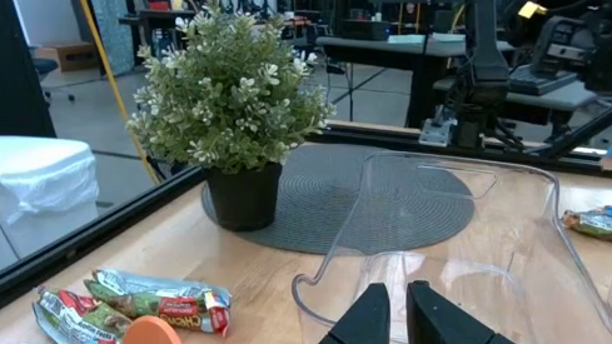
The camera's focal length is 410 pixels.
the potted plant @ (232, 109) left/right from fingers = 12 centimetres left
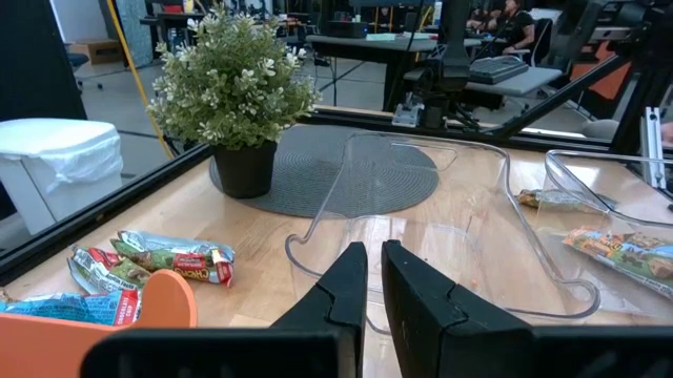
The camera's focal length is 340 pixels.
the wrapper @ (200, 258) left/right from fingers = 14 centimetres left
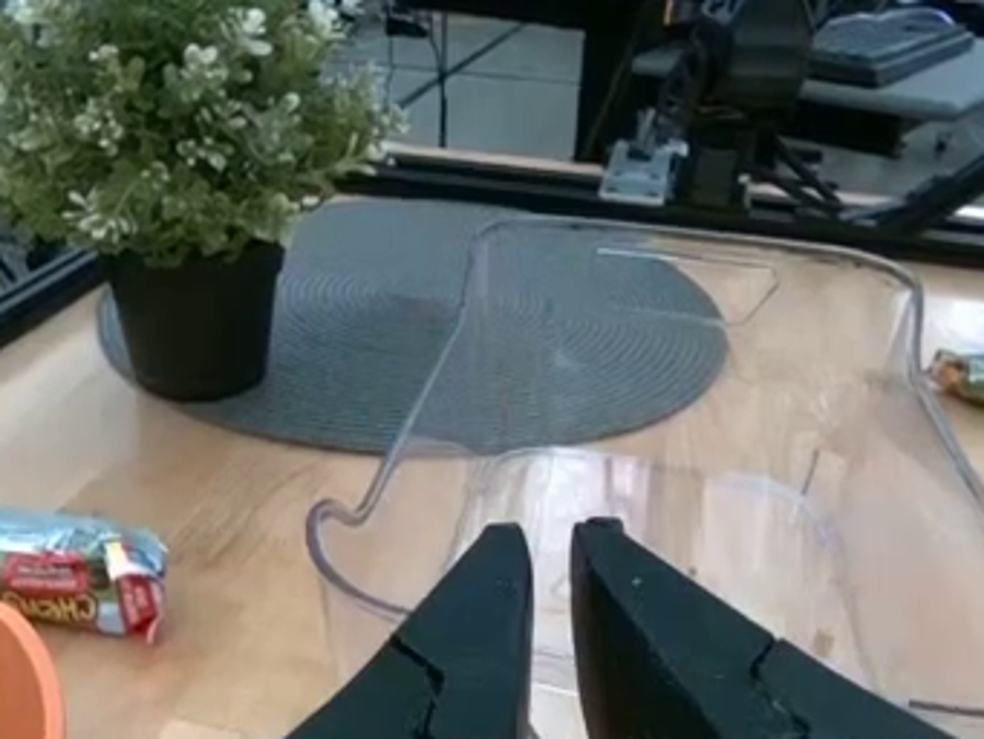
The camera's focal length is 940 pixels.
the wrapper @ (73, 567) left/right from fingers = 14 centimetres left
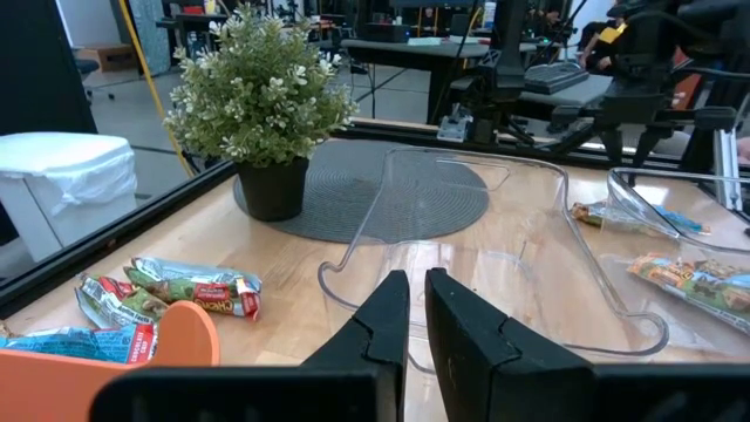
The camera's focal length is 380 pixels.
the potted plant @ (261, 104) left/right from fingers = 12 centimetres left
